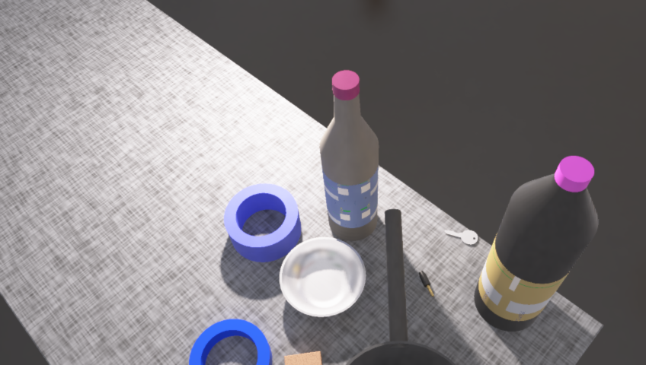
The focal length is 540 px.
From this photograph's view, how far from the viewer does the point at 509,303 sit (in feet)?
2.157

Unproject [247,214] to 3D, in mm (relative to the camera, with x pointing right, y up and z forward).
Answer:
(-118, -50, 849)

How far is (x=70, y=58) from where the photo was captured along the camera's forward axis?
3.631 feet

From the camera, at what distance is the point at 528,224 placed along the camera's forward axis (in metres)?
0.539

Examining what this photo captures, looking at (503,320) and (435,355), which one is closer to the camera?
(435,355)

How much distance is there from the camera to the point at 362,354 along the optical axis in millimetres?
630

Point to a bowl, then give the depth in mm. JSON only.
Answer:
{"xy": [322, 277], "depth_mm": 784}

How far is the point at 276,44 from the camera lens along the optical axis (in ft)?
7.948

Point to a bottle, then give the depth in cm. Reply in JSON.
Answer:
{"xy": [537, 245], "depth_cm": 53.8}

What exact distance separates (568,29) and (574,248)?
6.947 ft

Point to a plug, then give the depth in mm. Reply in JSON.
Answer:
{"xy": [426, 281], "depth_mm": 762}

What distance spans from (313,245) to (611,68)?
192.1cm

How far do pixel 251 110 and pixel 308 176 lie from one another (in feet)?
0.610

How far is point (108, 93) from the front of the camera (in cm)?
104.1

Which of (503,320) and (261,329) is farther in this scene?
(261,329)

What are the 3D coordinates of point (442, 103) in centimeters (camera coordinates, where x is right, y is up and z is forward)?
(47.9, 31.8, 215.1)

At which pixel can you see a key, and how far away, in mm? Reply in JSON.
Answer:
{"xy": [465, 236], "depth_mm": 805}

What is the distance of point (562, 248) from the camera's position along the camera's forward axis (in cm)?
53.1

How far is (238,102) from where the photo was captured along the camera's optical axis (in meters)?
1.002

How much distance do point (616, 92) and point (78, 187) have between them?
200.9cm

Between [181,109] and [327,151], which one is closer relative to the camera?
[327,151]
